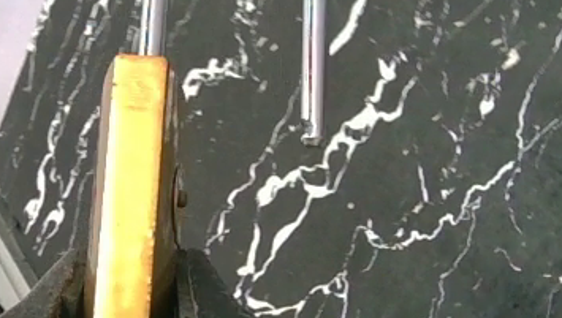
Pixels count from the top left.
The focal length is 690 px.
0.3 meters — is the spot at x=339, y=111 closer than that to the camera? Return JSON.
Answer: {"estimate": false}
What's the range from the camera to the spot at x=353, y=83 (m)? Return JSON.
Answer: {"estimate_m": 0.372}
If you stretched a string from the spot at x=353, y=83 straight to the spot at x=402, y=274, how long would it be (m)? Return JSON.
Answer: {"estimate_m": 0.103}
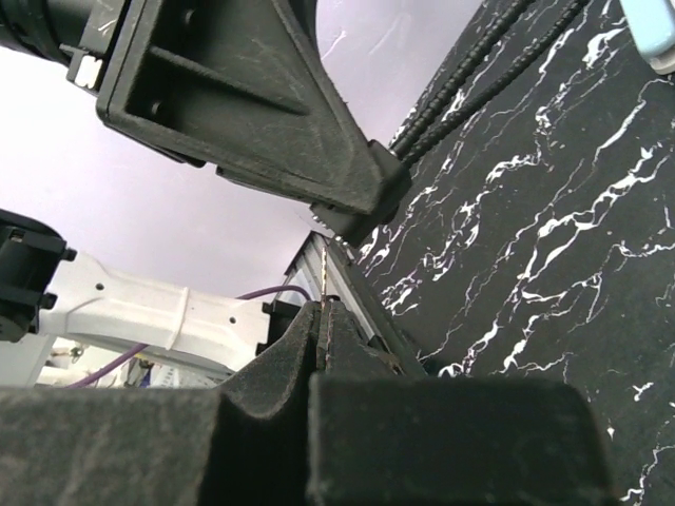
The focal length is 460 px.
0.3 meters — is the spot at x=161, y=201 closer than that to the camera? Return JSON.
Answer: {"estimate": false}
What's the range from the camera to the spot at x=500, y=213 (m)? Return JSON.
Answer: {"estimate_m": 0.465}
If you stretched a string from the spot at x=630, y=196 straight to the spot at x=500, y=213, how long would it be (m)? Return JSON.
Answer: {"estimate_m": 0.126}
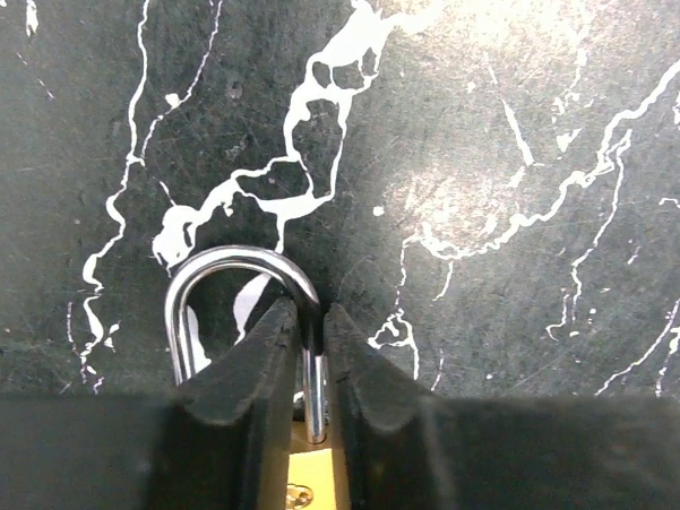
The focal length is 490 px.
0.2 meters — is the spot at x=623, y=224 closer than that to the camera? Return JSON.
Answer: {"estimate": true}
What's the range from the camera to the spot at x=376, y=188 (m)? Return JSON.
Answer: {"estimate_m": 0.134}
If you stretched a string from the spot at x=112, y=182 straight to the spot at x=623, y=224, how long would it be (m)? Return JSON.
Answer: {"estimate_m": 0.143}
